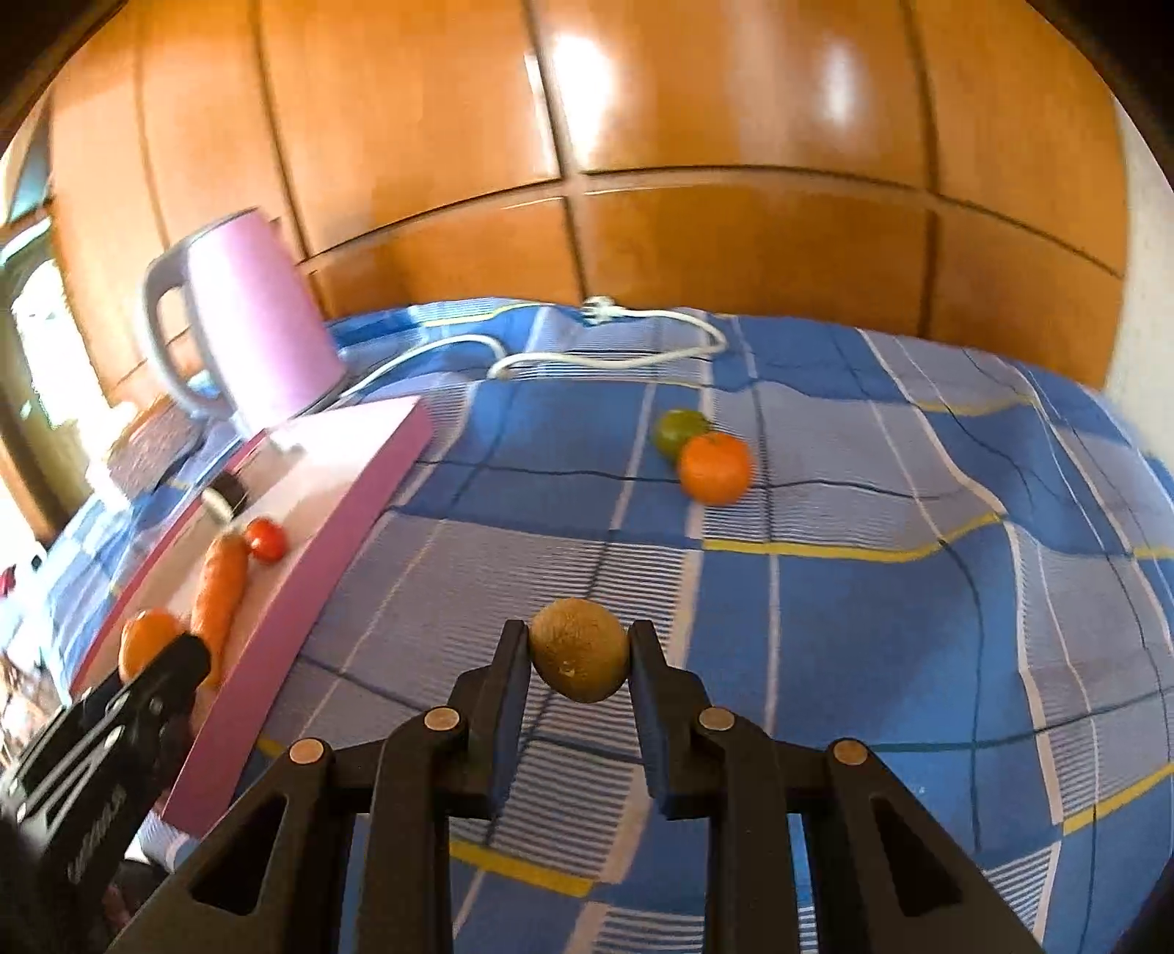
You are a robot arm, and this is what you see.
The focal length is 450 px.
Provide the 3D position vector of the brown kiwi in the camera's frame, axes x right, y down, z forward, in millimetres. (0, 36, 107)
